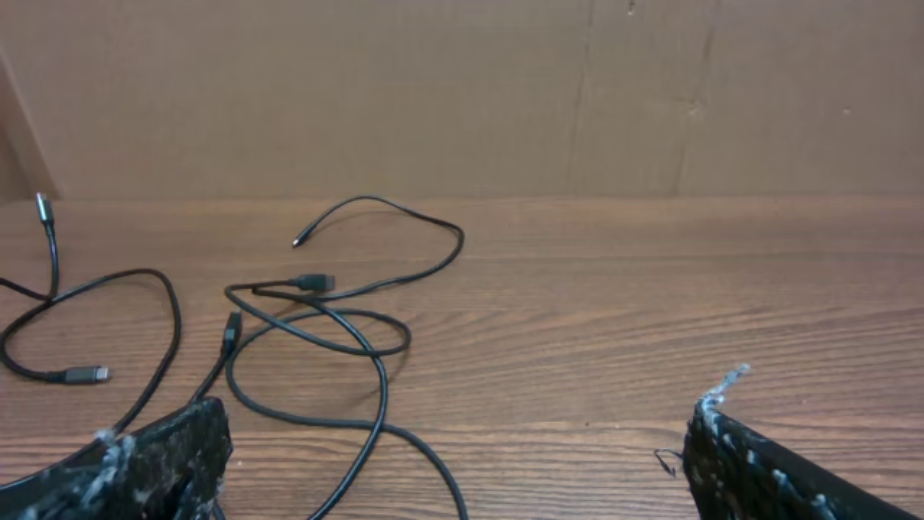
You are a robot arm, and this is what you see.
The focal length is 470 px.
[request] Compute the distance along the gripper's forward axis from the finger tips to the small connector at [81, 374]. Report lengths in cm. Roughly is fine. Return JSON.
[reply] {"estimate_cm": 19}
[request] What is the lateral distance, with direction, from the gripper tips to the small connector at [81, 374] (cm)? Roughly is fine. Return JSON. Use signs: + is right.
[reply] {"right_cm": -27}
